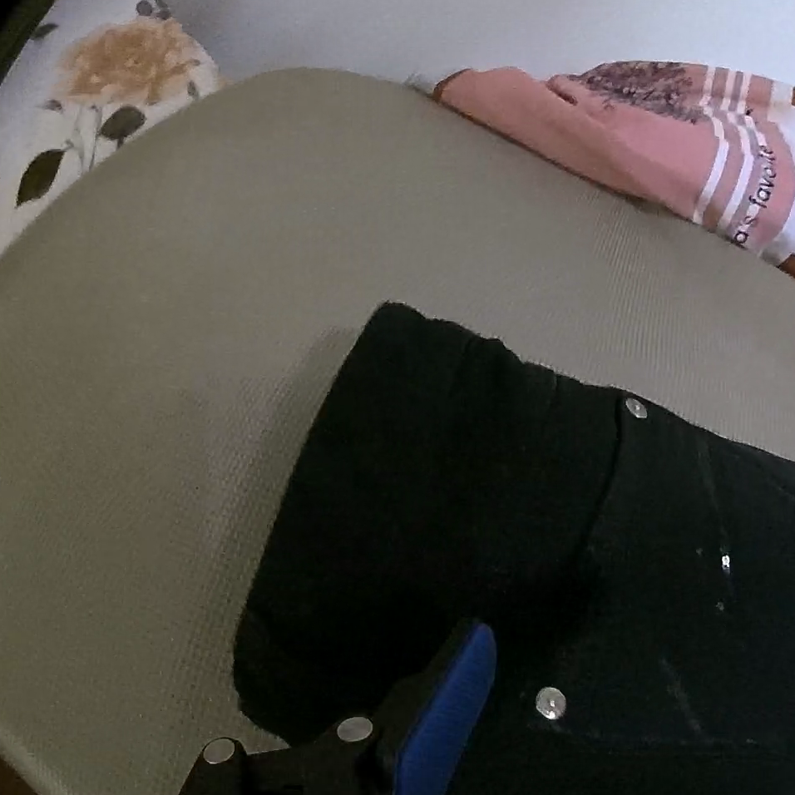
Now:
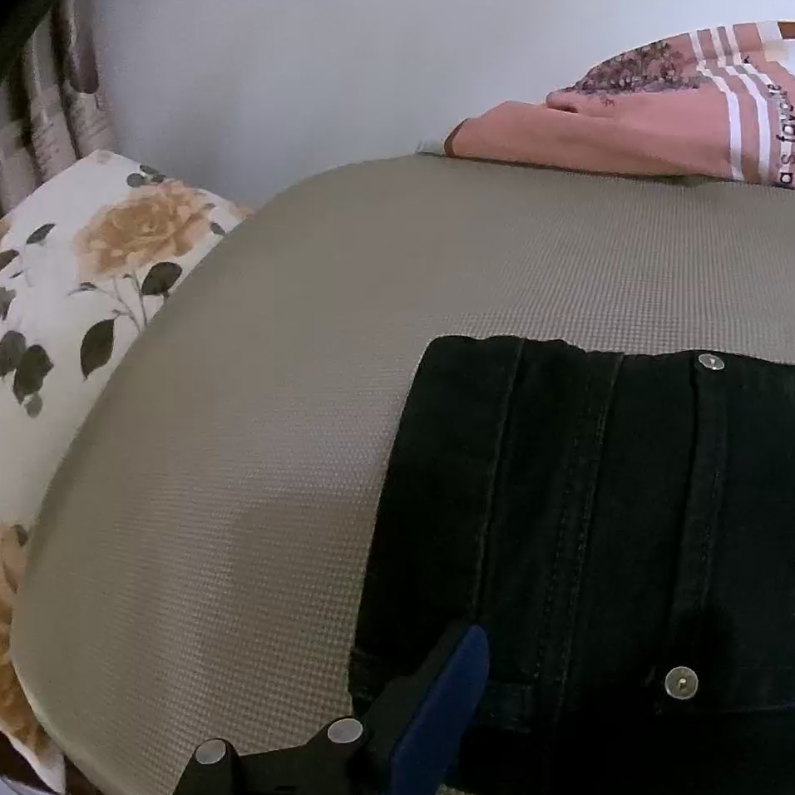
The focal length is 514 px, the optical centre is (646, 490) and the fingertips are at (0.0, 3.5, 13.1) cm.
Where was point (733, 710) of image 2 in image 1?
[596, 735]
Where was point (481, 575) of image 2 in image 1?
[387, 566]
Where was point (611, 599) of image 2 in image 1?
[505, 612]
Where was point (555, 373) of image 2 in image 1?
[494, 377]
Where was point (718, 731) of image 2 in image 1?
[580, 752]
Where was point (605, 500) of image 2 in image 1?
[517, 513]
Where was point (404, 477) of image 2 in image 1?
[328, 446]
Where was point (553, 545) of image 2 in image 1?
[461, 549]
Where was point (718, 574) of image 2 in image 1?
[605, 608]
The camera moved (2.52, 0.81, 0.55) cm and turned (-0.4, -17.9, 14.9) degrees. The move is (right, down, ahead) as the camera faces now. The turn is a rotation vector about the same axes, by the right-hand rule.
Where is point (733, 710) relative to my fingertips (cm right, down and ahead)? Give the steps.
Match in image 1: (596, 735)
Lens distortion: large, but it has little effect on this depth
With the camera's turn undone = (596, 735) rotated by (0.4, 17.9, -14.9) degrees = (824, 723)
Parallax in x = 824 - 733 = 91 px
Pixels from centre = 824 - 646 = 178 px
Depth = (focal length · move right - pixels from centre · move ahead) / parallax = (514 · 2.52 - 178 · 0.55) / 91 = (1295.28 - 97.9) / 91 = 1197.38 / 91 = 13.2 cm
Right of the camera ≈ 2.4 cm
Down from the camera ≈ 6.1 cm
From the fingertips = (right, down, depth) - fingertips = (2.4, 6.1, 13.2) - (0.0, 3.5, 13.1) = (2.4, 2.6, 0.1) cm
If I closed now, would that point be between the fingertips? no
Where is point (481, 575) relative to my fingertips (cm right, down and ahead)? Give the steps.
Match in image 1: (387, 566)
Lens distortion: too large to triangulate
Depth ≈ 13.9 cm
Right of the camera ≈ -4.7 cm
Down from the camera ≈ 2.4 cm
From the fingertips = (right, down, depth) - fingertips = (-4.7, 2.4, 13.9) - (0.0, 3.5, 13.1) = (-4.7, -1.1, 0.8) cm
If I closed now, would that point be between the fingertips? maybe
